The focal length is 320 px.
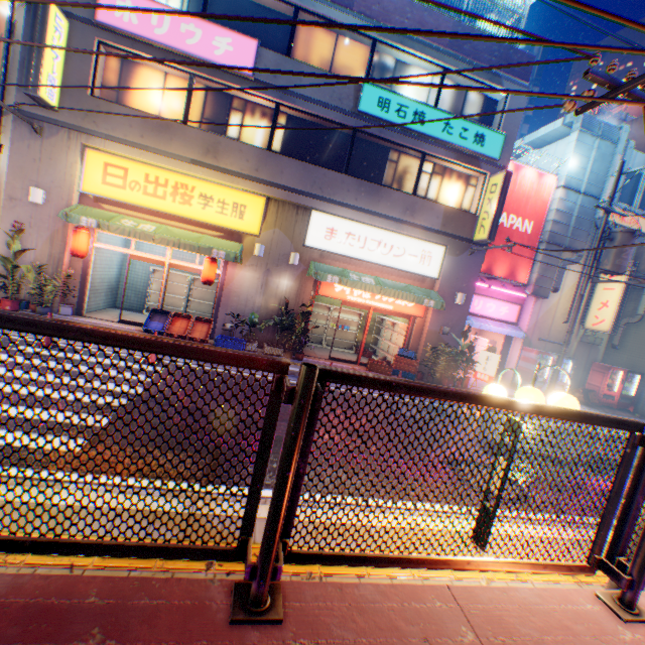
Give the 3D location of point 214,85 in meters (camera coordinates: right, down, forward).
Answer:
(-3.56, -7.80, 10.60)

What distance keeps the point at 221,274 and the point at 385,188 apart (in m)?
6.70

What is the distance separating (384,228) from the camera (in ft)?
39.8

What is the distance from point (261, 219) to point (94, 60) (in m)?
6.50

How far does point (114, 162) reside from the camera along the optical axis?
401 inches

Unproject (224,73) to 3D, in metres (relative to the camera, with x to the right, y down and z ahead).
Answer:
(-3.13, -7.95, 10.28)

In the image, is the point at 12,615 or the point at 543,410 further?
the point at 543,410

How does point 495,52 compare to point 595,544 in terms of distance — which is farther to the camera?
point 495,52

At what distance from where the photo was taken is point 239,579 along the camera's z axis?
1791 millimetres

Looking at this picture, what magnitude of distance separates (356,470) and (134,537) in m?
3.46

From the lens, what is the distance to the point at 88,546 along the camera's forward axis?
1.64 metres

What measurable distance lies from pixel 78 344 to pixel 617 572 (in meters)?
10.8

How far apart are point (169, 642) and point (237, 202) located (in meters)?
11.3

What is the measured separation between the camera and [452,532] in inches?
163

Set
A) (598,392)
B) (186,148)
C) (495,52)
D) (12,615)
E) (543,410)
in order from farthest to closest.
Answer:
(598,392)
(495,52)
(186,148)
(543,410)
(12,615)

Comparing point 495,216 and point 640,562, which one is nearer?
point 640,562

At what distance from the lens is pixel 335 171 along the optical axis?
1145 centimetres

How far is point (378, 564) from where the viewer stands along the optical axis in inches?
78.2

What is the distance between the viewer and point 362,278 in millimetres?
11922

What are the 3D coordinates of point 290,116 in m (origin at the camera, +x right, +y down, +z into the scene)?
(-1.13, -7.30, 11.43)

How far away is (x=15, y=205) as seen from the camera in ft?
32.0

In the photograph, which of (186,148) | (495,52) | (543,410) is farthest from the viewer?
(495,52)

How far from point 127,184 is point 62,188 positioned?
1.81 meters
